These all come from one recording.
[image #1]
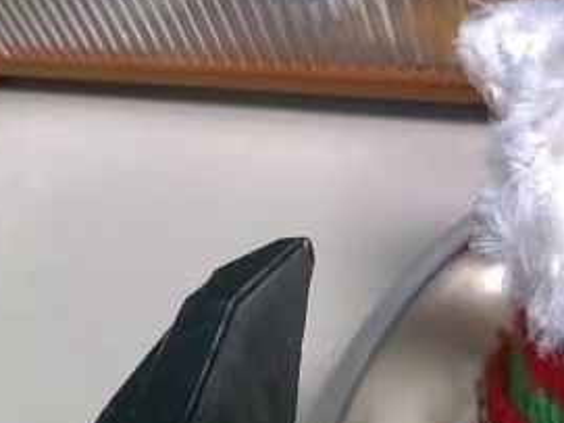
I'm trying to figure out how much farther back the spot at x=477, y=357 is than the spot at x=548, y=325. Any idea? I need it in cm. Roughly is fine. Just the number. 5
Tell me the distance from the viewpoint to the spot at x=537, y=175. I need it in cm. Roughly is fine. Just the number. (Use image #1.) 13
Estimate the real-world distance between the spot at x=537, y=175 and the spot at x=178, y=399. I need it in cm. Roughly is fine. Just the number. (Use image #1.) 8
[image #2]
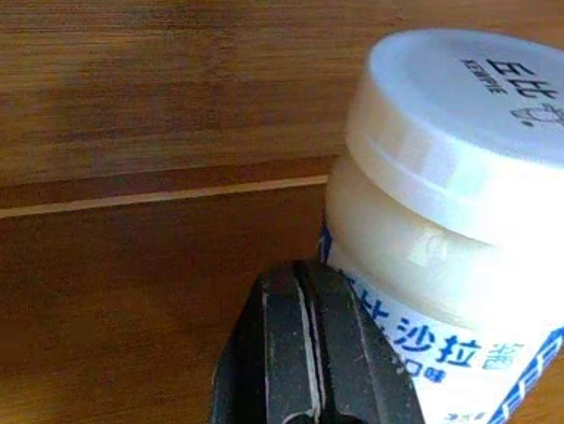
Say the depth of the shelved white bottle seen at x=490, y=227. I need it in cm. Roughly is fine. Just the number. 8
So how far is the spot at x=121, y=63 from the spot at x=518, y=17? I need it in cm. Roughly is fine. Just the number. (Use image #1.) 24
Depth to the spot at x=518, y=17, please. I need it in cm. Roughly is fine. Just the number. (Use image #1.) 14
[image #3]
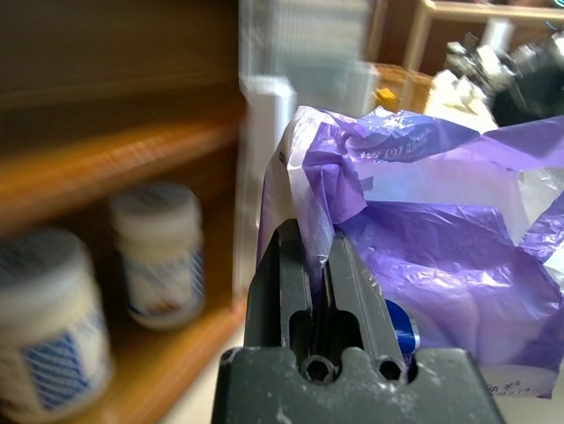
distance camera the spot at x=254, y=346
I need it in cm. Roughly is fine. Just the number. 6
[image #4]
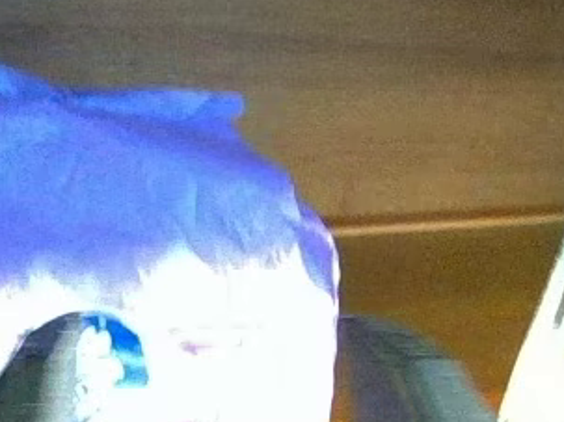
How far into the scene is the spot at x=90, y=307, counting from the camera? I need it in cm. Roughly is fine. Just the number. 18
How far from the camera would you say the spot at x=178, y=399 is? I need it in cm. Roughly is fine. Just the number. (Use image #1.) 8
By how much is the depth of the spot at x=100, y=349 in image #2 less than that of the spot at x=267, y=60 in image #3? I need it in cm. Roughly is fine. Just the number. 14
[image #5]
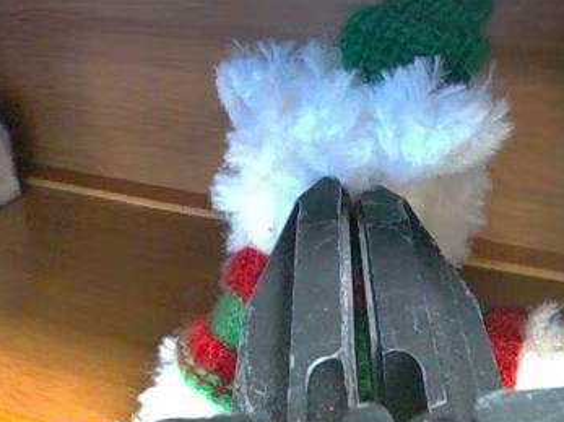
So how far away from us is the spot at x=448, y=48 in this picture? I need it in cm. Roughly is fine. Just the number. 12
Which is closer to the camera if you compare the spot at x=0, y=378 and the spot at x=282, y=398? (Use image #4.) spot at x=0, y=378
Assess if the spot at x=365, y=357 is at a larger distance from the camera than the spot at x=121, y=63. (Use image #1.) no
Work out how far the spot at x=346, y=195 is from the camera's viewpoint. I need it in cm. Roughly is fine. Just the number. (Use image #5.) 11
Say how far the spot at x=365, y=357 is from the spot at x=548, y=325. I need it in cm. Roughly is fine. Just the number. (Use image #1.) 6
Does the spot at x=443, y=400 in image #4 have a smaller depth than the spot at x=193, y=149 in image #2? yes
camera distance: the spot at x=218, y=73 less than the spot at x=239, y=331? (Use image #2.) no
